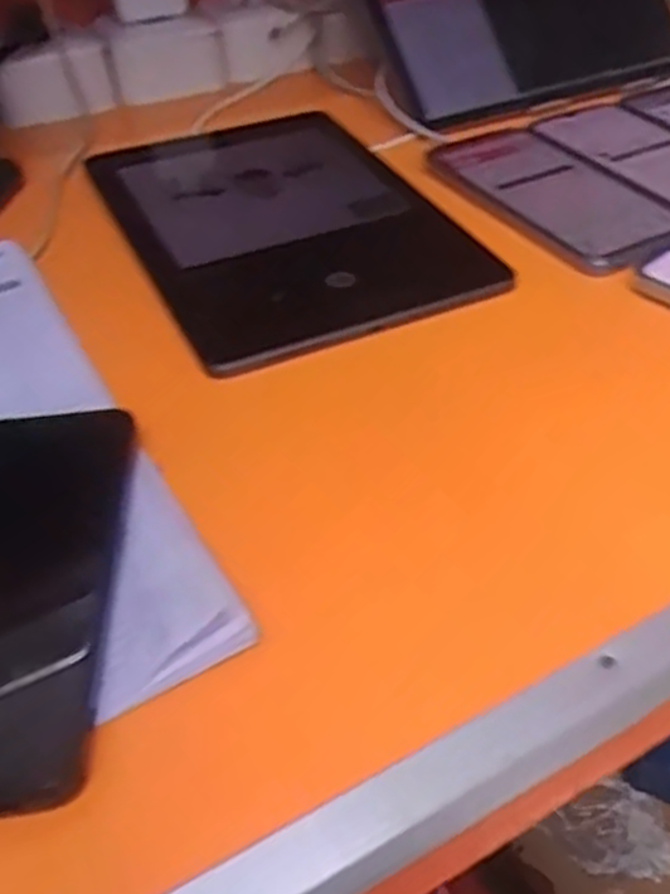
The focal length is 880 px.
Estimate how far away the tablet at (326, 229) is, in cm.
49.8
